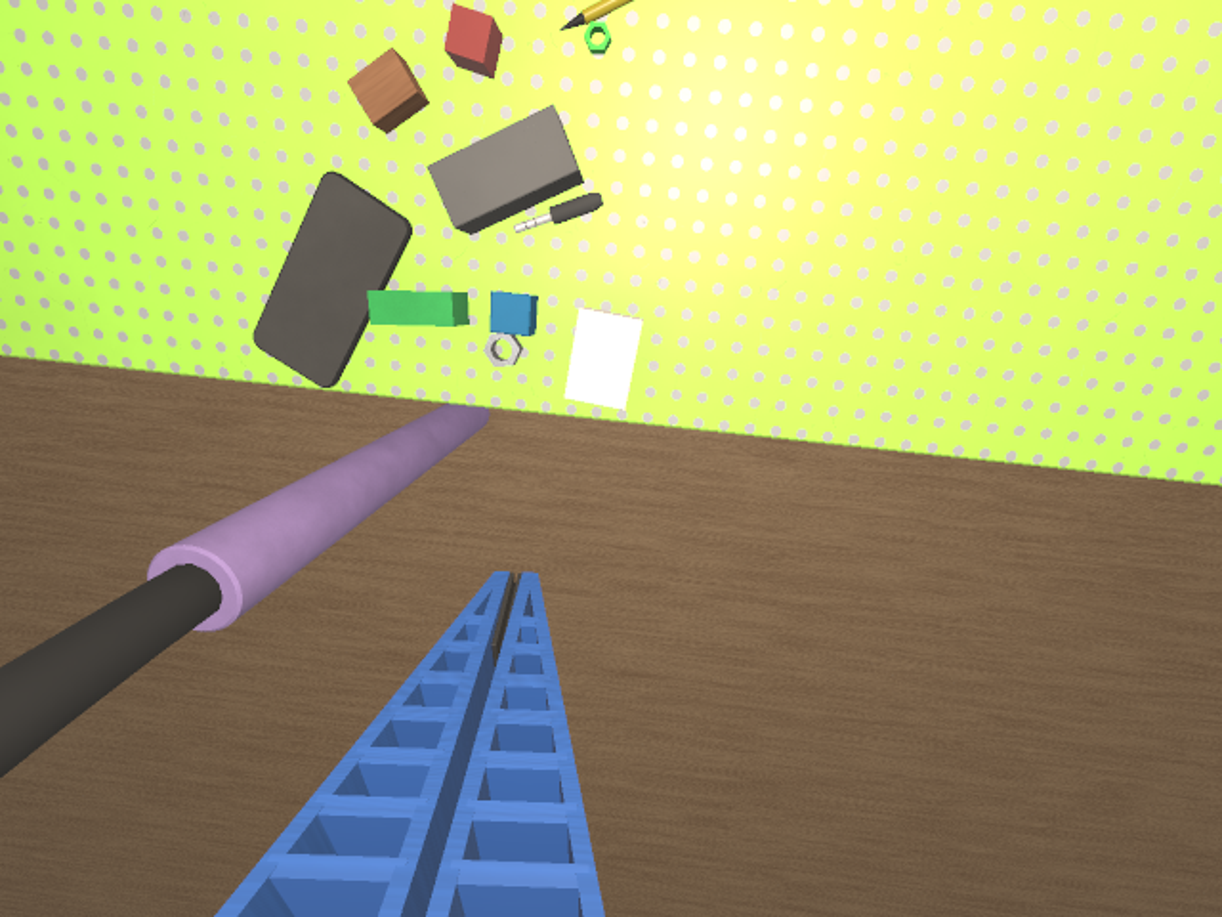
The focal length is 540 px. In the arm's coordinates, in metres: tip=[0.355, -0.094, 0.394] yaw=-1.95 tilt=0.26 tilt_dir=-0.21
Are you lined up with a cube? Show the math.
Cube: pixel (512, 314)
Spot straight below the gripper: (604, 393)
Gap right in the image ~ -0.068 m
Gap up in the image ~ 0.061 m
Image right, in the arm's axes = (cos(yaw), sin(yaw)) = (cos(-1.95), sin(-1.95)) = (-0.370, -0.929)
Image up, in the arm's axes = (-sin(yaw), cos(yaw)) = (0.929, -0.370)
Move = gap right * image right + gap up * image up = -0.068 * (-0.370, -0.929) + 0.061 * (0.929, -0.370) = (0.082, 0.041) m
New position = tip + move = (0.355, -0.094) + (0.082, 0.041) = (0.437, -0.053) m
Distance to move = sqrt(0.082**2 + 0.041**2) = 0.092 m
Lined up (within 0.02 m)? 0.092 >= 0.02, so no
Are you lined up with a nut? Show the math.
Nut: pixel (493, 354)
Spot straight below the gripper: (604, 393)
Gap right in the image ~ -0.088 m
Gap up in the image ~ 0.029 m
Image right, in the arm's axes = (cos(yaw), sin(yaw)) = (cos(-1.95), sin(-1.95)) = (-0.370, -0.929)
Image up, in the arm's axes = (-sin(yaw), cos(yaw)) = (0.929, -0.370)
Move = gap right * image right + gap up * image up = -0.088 * (-0.370, -0.929) + 0.029 * (0.929, -0.370) = (0.060, 0.071) m
New position = tip + move = (0.355, -0.094) + (0.060, 0.071) = (0.415, -0.023) m
Distance to move = sqrt(0.060**2 + 0.071**2) = 0.093 m
Lined up (within 0.02 m)? 0.093 >= 0.02, so no
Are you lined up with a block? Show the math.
Block: pixel (602, 358)
Spot straight below the gripper: (604, 393)
Gap right in the image ~ 0.002 m
Gap up in the image ~ 0.035 m
Image right, in the arm's axes = (cos(yaw), sin(yaw)) = (cos(-1.95), sin(-1.95)) = (-0.370, -0.929)
Image up, in the arm's axes = (-sin(yaw), cos(yaw)) = (0.929, -0.370)
Move = gap right * image right + gap up * image up = 0.002 * (-0.370, -0.929) + 0.035 * (0.929, -0.370) = (0.032, -0.015) m
New position = tip + move = (0.355, -0.094) + (0.032, -0.015) = (0.387, -0.109) m
Distance to move = sqrt(0.032**2 + (-0.015)**2) = 0.035 m
Lined up (within 0.02 m)? 0.035 >= 0.02, so no
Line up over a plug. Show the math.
Plug: pixel (564, 211)
Spot straight below the gripper: (604, 393)
Gap right in the image ~ -0.033 m
Gap up in the image ~ 0.136 m
Image right, in the arm's axes = (cos(yaw), sin(yaw)) = (cos(-1.95), sin(-1.95)) = (-0.370, -0.929)
Image up, in the arm's axes = (-sin(yaw), cos(yaw)) = (0.929, -0.370)
Move = gap right * image right + gap up * image up = -0.033 * (-0.370, -0.929) + 0.136 * (0.929, -0.370) = (0.139, -0.020) m
New position = tip + move = (0.355, -0.094) + (0.139, -0.020) = (0.494, -0.114) m
Distance to move = sqrt(0.139**2 + (-0.020)**2) = 0.140 m
Lined up before the move (within 0.02 m)? 0.140 >= 0.02, so no
